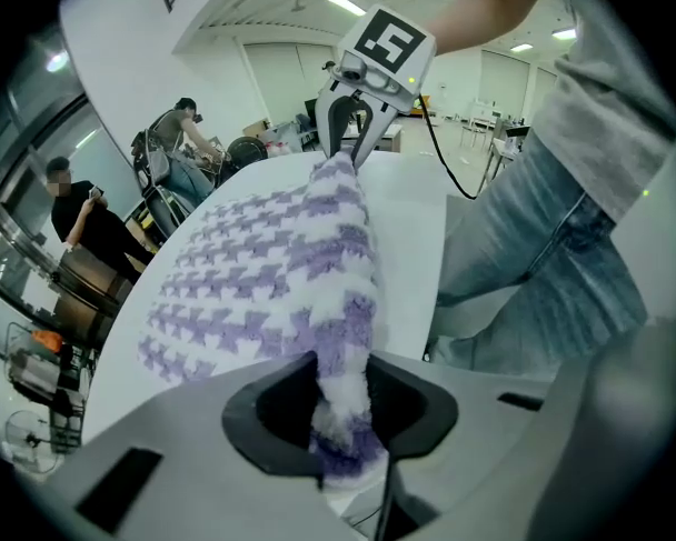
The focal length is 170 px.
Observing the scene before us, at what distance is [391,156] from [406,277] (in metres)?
0.316

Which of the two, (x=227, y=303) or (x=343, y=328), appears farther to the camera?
(x=227, y=303)

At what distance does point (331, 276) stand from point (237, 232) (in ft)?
0.670

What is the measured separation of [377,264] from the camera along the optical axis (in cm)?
16.6

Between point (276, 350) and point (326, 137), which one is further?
point (326, 137)

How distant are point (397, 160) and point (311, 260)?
32.0cm

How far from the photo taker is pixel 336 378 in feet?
0.292

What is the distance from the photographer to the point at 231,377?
0.061 m

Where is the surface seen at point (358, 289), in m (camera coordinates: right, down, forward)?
(0.014, 0.013, 0.115)

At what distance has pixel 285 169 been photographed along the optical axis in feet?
1.194

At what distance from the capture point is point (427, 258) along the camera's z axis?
0.163m

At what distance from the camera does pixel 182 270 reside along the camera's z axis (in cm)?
22.0

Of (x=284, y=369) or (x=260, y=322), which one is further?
(x=260, y=322)

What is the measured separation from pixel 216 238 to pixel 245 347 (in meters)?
0.205

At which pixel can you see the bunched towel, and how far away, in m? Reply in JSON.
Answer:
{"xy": [343, 321], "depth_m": 0.105}

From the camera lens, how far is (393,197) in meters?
0.227

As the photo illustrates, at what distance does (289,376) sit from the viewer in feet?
0.234

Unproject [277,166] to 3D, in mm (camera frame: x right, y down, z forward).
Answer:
(-162, -283, 396)
